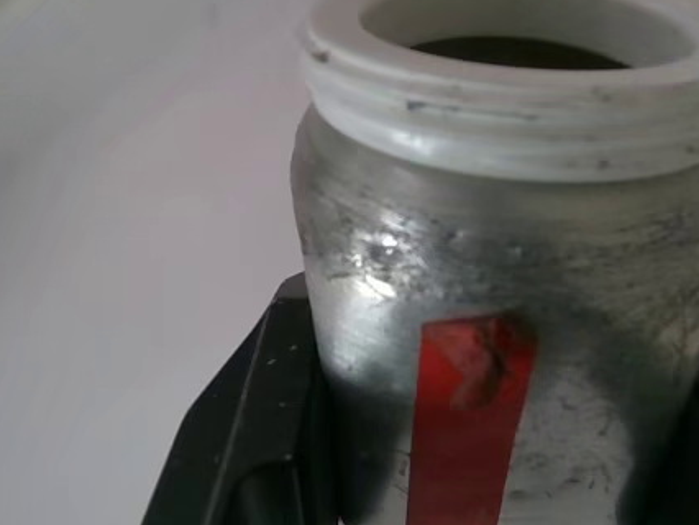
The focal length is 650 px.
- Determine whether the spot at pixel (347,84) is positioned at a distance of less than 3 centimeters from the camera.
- no
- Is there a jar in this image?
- yes
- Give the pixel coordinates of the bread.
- no bread in this image
